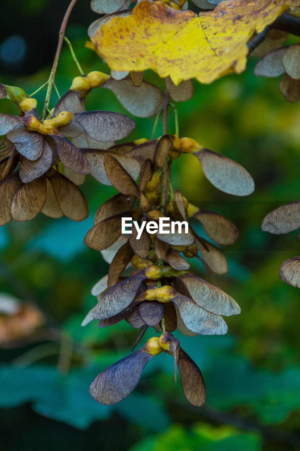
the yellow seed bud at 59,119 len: 0.017m
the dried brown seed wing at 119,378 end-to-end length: 0.035m
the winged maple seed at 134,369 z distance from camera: 0.339m
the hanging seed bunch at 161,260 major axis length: 0.146m
